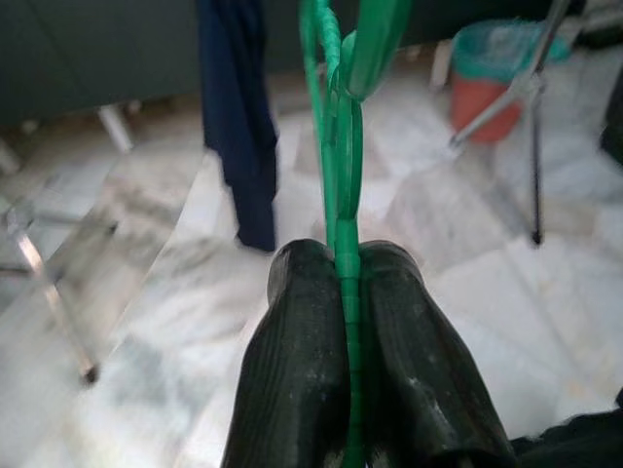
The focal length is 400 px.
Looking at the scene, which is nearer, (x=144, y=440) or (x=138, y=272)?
(x=144, y=440)

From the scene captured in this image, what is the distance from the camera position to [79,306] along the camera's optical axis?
95.1 centimetres

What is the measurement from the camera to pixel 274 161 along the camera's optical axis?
0.800m

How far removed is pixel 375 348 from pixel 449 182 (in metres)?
1.118

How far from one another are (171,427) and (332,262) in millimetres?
840

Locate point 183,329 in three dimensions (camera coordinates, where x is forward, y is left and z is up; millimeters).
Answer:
(897, 303, -216)

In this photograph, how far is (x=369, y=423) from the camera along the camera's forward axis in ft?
0.222

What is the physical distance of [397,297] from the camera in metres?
0.067

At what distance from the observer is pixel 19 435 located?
794mm

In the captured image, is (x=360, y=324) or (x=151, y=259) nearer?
(x=360, y=324)

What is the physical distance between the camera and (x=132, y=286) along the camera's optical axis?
0.978m

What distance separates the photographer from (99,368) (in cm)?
85.7

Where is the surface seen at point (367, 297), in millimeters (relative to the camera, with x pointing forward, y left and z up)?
(72, -9, -12)

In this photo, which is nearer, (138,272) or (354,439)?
(354,439)

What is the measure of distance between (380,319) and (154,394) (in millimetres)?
885

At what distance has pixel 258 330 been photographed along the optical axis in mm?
67

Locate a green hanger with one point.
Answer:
(342, 145)

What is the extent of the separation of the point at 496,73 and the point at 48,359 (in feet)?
4.111
